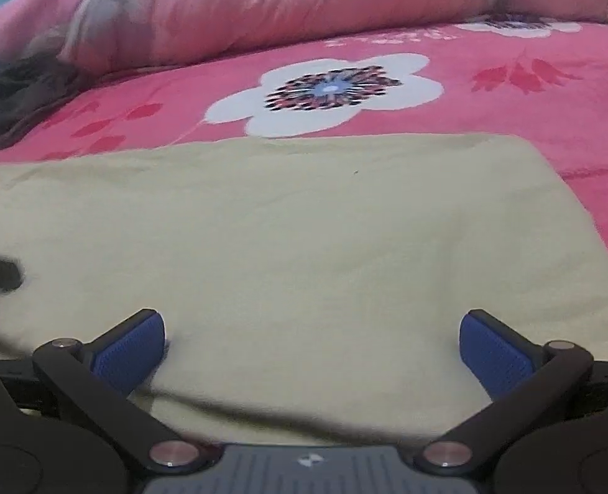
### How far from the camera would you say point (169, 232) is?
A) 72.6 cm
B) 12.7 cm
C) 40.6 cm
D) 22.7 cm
D

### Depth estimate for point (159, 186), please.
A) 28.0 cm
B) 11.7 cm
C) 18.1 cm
A

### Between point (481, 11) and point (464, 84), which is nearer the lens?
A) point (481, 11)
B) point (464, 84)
B

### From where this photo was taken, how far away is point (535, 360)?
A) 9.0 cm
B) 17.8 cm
A

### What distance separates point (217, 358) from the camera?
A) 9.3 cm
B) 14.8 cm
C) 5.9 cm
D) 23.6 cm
B

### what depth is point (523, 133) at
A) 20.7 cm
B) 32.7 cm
B

